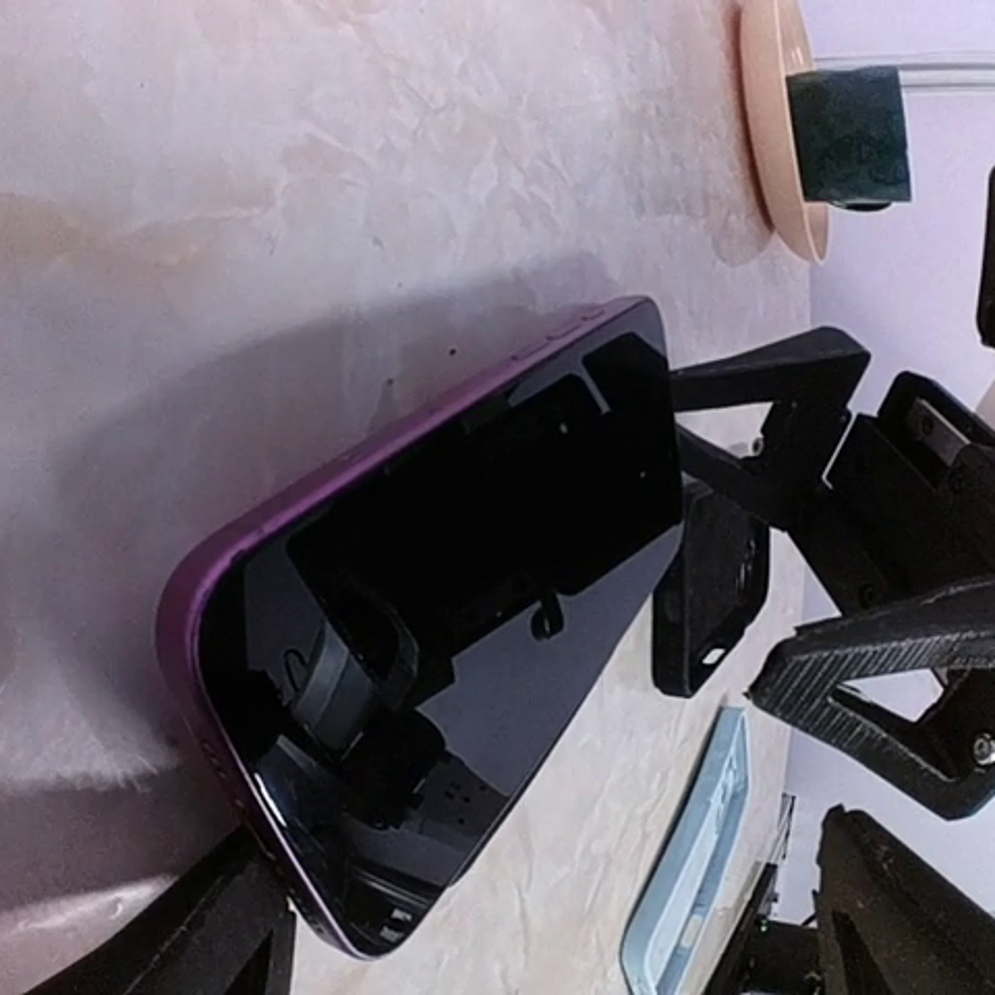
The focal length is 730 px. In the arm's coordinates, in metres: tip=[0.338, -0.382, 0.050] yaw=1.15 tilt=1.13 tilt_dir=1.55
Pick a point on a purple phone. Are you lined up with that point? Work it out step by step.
Purple phone: pixel (382, 647)
Where the gripper would land if lowered straight down: (426, 826)
Offset right in the image ~ -0.007 m
Offset up in the image ~ 0.031 m
Image right, in the arm's axes = (cos(yaw), sin(yaw)) = (cos(1.15), sin(1.15)) = (0.408, 0.913)
Image up, in the arm's axes = (-sin(yaw), cos(yaw)) = (-0.913, 0.408)
Move = offset right * image right + offset up * image up = -0.007 * (0.408, 0.913) + 0.031 * (-0.913, 0.408) = (-0.031, 0.006) m
Goal = tip + move = (0.338, -0.382) + (-0.031, 0.006) = (0.307, -0.376) m
Distance to move = sqrt((-0.031)**2 + 0.006**2) = 0.032 m
Lined up (within 0.02 m)? 0.032 >= 0.02, so no
